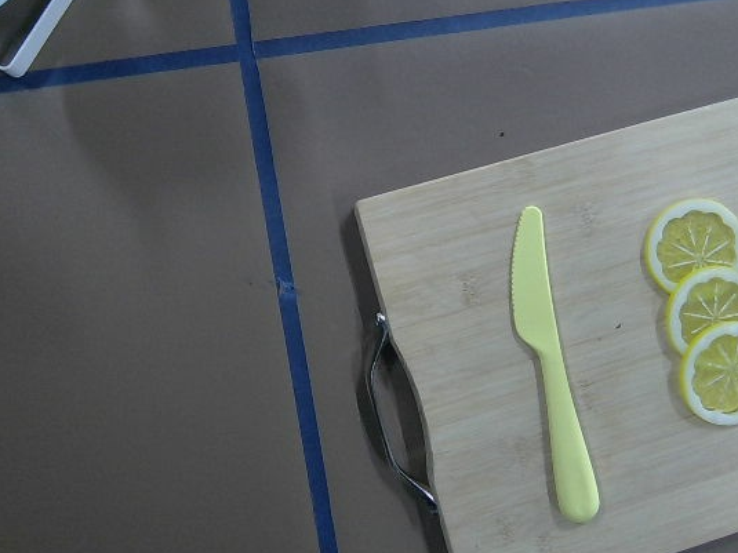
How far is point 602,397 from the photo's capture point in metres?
0.357

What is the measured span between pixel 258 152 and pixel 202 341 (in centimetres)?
11.0

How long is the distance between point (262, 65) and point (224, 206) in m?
0.083

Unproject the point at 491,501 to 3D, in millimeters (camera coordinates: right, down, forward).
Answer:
(68, 124, 353)

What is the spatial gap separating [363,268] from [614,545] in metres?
0.211

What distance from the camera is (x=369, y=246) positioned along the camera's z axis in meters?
0.352

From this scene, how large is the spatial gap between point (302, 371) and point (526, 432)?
0.129m

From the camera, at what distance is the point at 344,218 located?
0.364 meters

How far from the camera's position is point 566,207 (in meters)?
0.358

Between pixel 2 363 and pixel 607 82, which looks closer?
pixel 2 363

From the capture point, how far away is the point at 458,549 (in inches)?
13.82

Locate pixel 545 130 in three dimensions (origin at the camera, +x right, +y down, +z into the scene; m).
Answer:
(0.103, -0.086, 0.371)

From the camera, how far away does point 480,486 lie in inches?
13.88

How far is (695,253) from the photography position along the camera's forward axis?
0.358m

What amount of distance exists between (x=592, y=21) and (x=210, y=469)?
1.111 feet

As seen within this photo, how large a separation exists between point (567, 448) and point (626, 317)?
0.081 meters

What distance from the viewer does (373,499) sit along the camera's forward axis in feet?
1.179

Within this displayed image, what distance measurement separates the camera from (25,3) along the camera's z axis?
0.355 m

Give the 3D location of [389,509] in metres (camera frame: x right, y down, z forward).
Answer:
(0.012, 0.131, 0.360)
